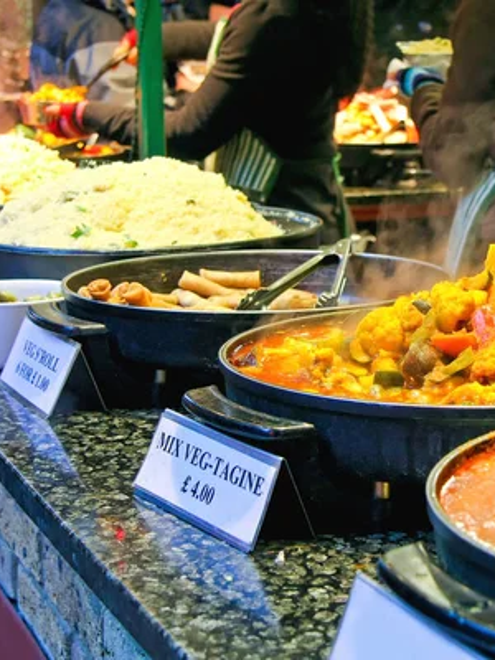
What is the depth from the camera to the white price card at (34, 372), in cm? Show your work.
Edge pixels: (53, 332), (23, 398)
True size across the view ≈ 14.1 cm
Size in the image = √((53 − 23)² + (398 − 332)²) = 72 px
Focal length ≈ 1170 px
Depth = focal length × true size / size in the image = 1170 × 14.1 / 72 = 229.1 cm
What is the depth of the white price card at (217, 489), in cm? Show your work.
Edge pixels: (146, 453), (267, 507)
True size across the view ≈ 18.5 cm
Size in the image = √((267 − 146)² + (507 − 453)²) = 133 px
Depth = focal length × true size / size in the image = 1170 × 18.5 / 133 = 162.7 cm
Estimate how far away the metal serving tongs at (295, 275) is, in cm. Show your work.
Edge pixels: (236, 308), (353, 241)
True size across the view ≈ 25.8 cm
Size in the image = √((353 − 236)² + (308 − 241)²) = 135 px
Depth = focal length × true size / size in the image = 1170 × 25.8 / 135 = 223.6 cm
